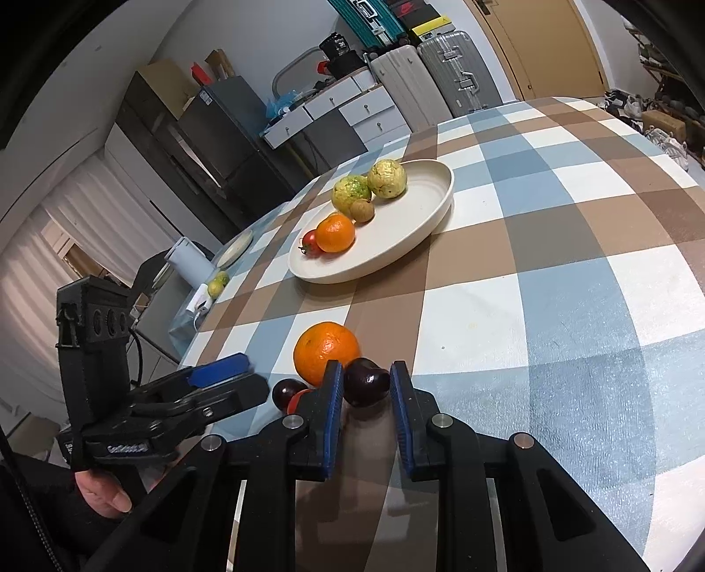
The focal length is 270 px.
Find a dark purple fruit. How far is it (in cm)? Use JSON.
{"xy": [365, 382], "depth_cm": 12.8}
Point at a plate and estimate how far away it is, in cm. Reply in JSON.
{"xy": [402, 221], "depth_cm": 26.0}
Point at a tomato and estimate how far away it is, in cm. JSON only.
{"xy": [309, 247], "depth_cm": 29.2}
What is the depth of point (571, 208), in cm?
15.5
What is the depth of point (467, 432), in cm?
7.0
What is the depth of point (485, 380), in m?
0.125
